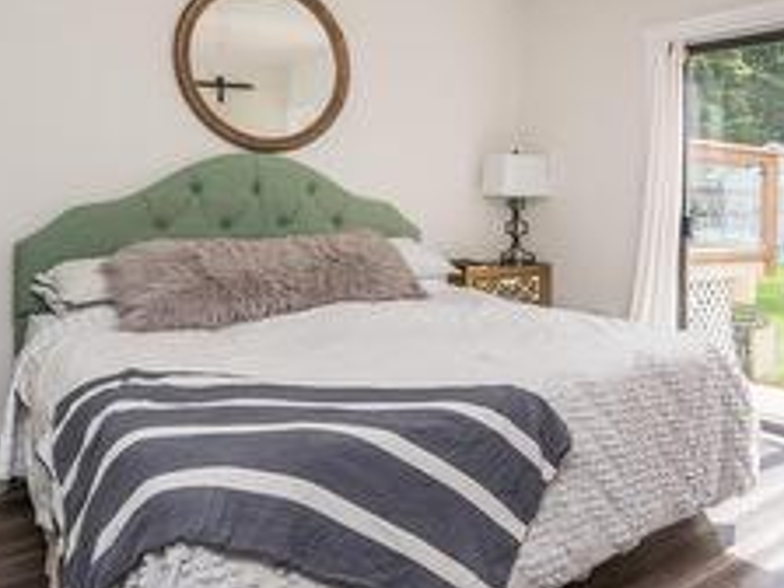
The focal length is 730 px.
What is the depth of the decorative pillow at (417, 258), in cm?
360.7
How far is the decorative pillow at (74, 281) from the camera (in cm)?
275.2
